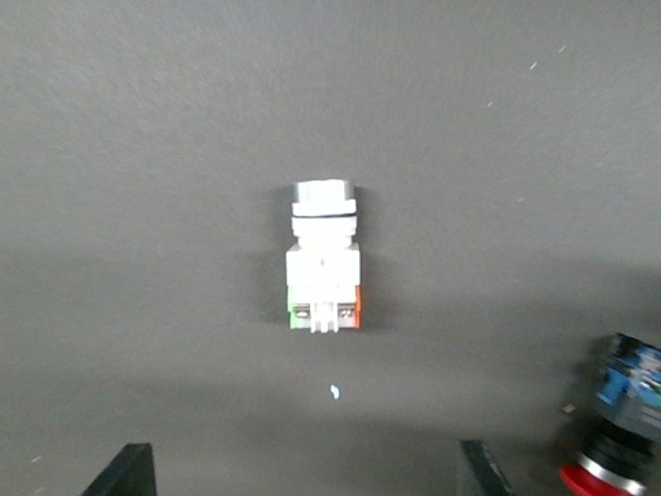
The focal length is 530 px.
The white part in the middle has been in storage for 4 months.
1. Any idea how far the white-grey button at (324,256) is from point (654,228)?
15.7 cm
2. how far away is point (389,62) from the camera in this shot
24.0 cm
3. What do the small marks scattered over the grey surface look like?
Small pale specks
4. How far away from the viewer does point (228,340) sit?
25.7 cm
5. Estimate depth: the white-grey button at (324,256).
21.7 cm
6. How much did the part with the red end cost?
Can't tell from the photo
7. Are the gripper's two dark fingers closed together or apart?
The two fingers are apart, with a wide gap between them.
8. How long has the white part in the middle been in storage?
4 months
